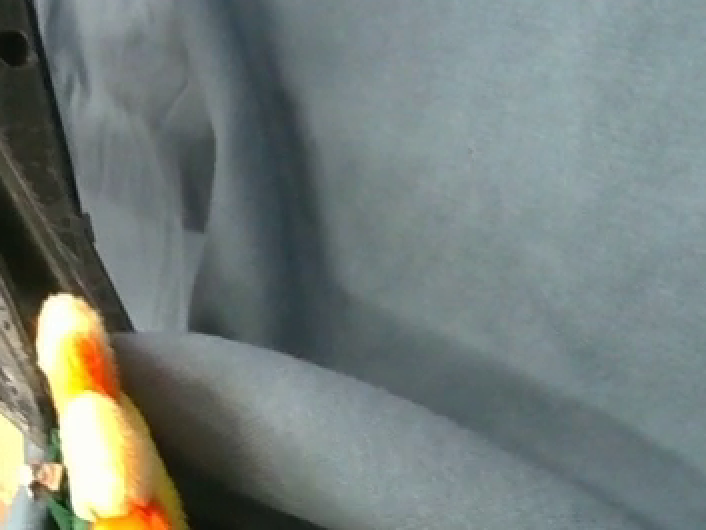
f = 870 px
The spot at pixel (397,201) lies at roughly 17 cm from the camera.
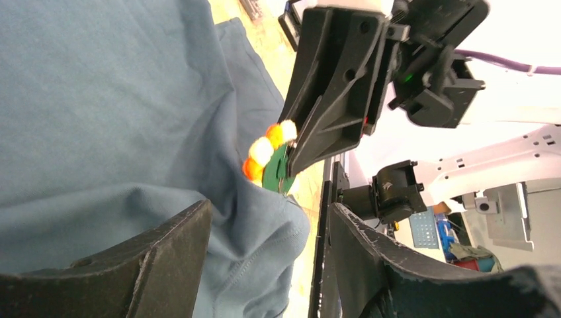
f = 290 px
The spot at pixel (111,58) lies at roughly 18 cm from the camera.
